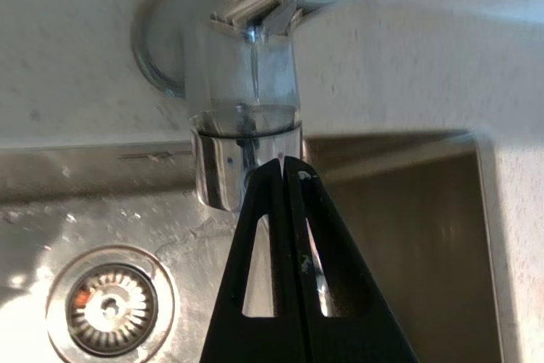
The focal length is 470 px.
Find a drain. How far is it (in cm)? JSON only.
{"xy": [111, 296], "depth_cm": 42.9}
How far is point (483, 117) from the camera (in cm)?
35.2
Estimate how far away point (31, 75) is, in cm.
21.0
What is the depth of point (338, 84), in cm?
29.2
